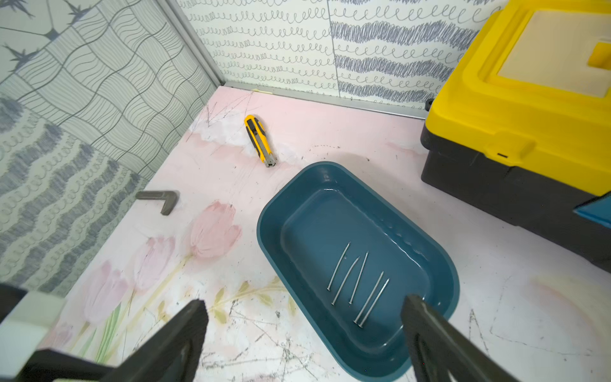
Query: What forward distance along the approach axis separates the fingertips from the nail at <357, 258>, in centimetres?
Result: 18 cm.
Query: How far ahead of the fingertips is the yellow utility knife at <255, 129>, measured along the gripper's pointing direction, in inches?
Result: 16 in.
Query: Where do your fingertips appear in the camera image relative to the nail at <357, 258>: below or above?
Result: Below.
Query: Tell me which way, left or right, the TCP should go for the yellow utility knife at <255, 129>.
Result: Left.
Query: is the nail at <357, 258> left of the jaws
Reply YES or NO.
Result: NO.
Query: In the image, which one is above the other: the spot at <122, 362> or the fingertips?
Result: The fingertips.
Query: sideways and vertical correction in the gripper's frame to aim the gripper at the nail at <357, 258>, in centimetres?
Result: Right by 8 cm and down by 14 cm.
